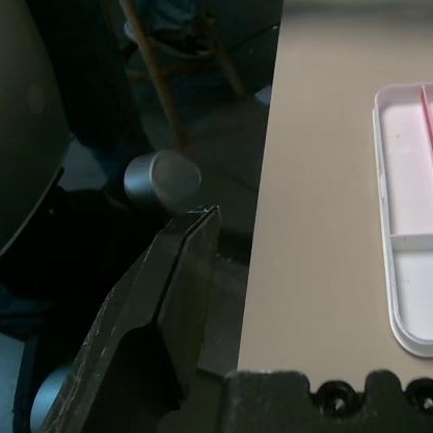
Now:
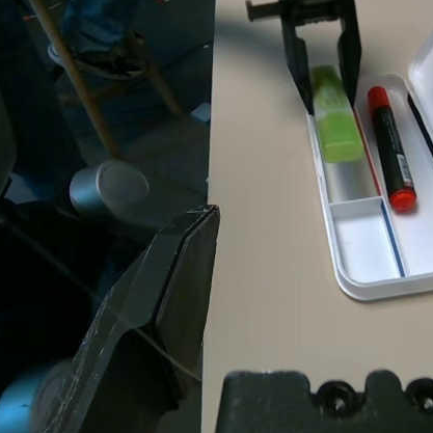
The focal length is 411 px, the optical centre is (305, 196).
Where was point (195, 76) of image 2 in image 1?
[262, 58]
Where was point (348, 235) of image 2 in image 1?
[409, 273]
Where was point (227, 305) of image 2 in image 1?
[264, 341]
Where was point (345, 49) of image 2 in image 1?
moved
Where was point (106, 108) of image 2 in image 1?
[174, 86]
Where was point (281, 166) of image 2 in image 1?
[339, 182]
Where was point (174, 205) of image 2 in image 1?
[226, 199]
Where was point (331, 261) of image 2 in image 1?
[386, 303]
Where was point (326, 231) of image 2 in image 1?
[384, 265]
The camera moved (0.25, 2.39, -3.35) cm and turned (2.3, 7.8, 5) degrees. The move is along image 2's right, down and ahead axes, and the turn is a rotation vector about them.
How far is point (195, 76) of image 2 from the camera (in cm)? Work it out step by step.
In image 1: (262, 58)
Lens distortion: small
Without the rotation = (262, 58) rotated by (-2.3, -7.8, -5) degrees = (194, 80)
Disparity in y = 80 − 76 = 4 px, too small to triangulate
Depth ≈ 176.3 cm
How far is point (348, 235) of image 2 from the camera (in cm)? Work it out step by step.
In image 1: (409, 273)
Lens distortion: small
Without the rotation = (409, 273) rotated by (-2.3, -7.8, -5) degrees = (359, 281)
Disparity in y = 281 − 235 = 46 px
Pixels from centre = 281 − 196 = 85 px
Depth = (focal length × move down − pixels from centre × move ahead) ÷ disparity = (411 × 2.39 − 85 × (-3.35)) ÷ 46 = (982.29 − (-284.75)) ÷ 46 = 1267.04 ÷ 46 = 27.5 cm
